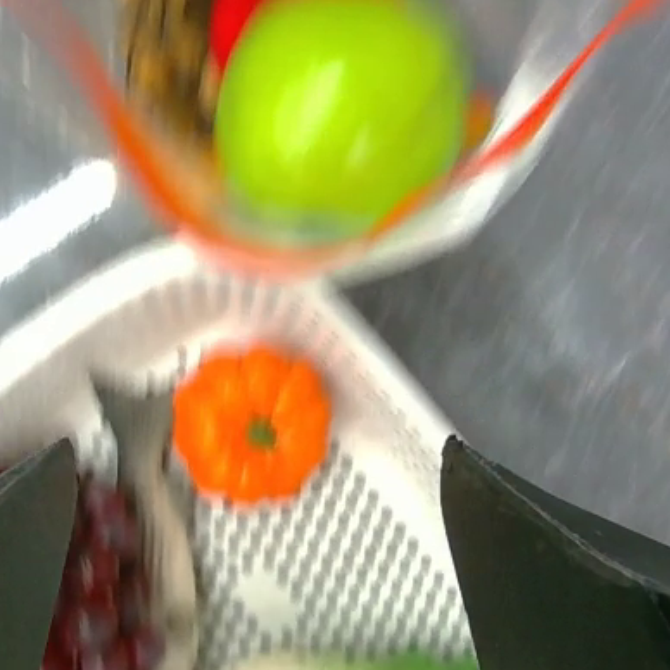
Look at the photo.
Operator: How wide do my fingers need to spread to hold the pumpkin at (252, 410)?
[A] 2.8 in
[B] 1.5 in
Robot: A
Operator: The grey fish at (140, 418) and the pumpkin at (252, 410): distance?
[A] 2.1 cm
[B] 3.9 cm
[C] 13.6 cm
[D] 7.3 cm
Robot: D
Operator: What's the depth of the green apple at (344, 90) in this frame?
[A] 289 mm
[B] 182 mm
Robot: B
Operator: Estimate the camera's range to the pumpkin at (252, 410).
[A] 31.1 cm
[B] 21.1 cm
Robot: A
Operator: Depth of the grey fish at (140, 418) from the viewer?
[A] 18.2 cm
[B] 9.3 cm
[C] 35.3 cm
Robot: C
